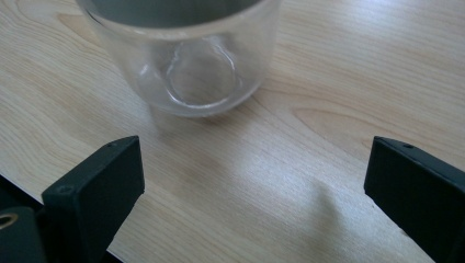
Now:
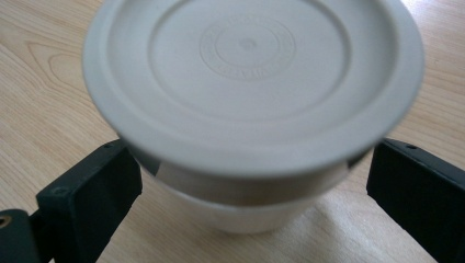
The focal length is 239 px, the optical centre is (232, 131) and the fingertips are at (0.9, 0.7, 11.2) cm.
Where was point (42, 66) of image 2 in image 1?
[9, 7]
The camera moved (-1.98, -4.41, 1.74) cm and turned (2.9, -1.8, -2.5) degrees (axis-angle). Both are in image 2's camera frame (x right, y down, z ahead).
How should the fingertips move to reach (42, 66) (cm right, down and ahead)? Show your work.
In image 1: (9, 7)
Lens distortion: small
Corrected for the turn = (9, 7) rotated by (-2.9, 1.8, 2.5) degrees = (33, 16)
Disparity in y = 16 - 66 = -50 px
Pixels from centre = 16 - 131 = -115 px
Depth = (focal length × move down - pixels from centre × move ahead) / disparity = (239 × (-4.41) - (-115) × 1.74) / (-50) = (-1053.99 - (-200.1)) / (-50) = -853.89 / (-50) = 17.1 cm
Right of the camera = (x - centre x) × depth / focal length = (42 - 232) × 17.1 / 239 = -13.6 cm
Down from the camera = (y - centre y) × depth / focal length = (66 - 131) × 17.1 / 239 = -4.7 cm
Offset = (right, down, depth) - fingertips = (-13.6, -4.7, 17.1) - (0.9, 0.7, 11.2) = (-14.5, -5.4, 5.9) cm
Is that point where the fingertips would close? no
